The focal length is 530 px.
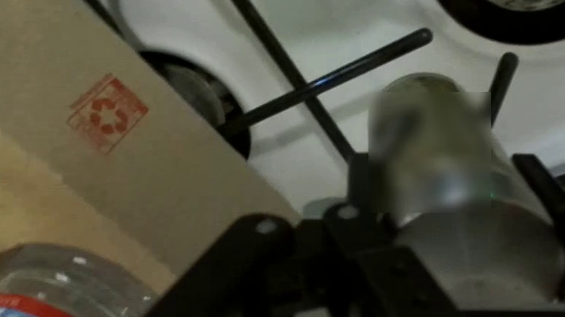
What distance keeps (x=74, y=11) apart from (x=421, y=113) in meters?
0.15

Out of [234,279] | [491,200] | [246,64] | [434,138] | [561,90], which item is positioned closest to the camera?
[234,279]

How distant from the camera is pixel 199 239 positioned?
0.22 m

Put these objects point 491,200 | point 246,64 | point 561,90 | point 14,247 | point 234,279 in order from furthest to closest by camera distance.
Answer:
point 246,64 → point 561,90 → point 14,247 → point 491,200 → point 234,279

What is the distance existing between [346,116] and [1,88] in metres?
0.17

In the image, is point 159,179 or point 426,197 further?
point 159,179

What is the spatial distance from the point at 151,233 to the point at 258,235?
0.10 metres

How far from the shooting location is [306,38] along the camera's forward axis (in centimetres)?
27.5

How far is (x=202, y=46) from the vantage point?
292 mm

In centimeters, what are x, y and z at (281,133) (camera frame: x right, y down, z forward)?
(0.0, -1.5, 31.0)

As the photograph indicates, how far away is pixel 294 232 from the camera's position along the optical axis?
0.408 feet

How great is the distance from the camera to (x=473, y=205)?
12.4 centimetres

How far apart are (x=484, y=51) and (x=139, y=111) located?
162mm

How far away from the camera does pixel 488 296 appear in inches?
4.69

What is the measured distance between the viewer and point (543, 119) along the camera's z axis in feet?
0.86

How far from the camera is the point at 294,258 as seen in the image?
0.386 feet

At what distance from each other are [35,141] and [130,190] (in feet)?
0.12

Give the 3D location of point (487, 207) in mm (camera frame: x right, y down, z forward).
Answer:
(49, 12, 123)

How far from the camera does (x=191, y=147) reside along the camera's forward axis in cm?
24.0

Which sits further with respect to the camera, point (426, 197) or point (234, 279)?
point (426, 197)

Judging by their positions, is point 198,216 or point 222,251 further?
point 198,216

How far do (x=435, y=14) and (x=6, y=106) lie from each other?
183mm

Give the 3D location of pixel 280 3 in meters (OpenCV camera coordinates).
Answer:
(-0.001, -0.079, 0.268)
